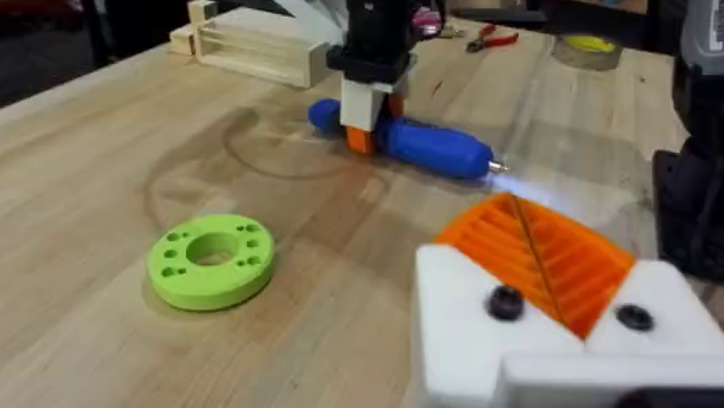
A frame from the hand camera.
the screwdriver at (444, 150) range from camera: 49.1 cm
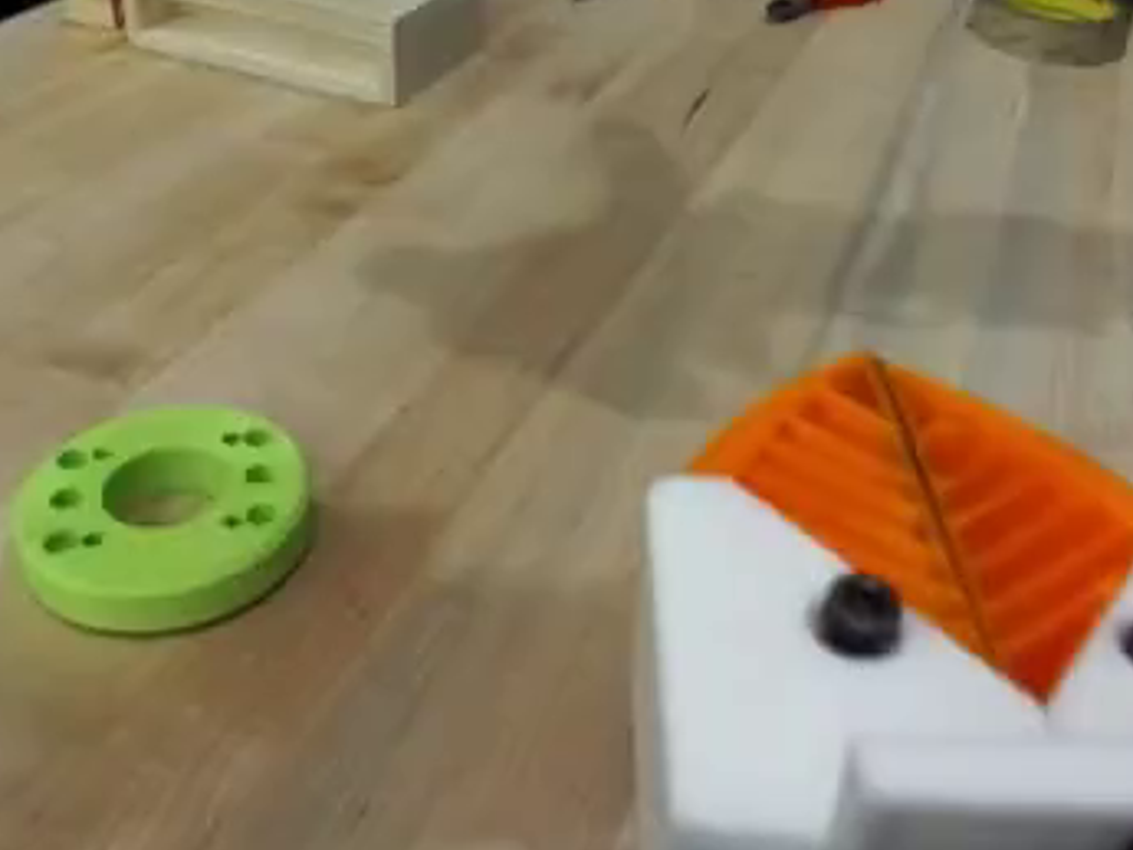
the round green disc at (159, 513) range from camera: 38.7 cm
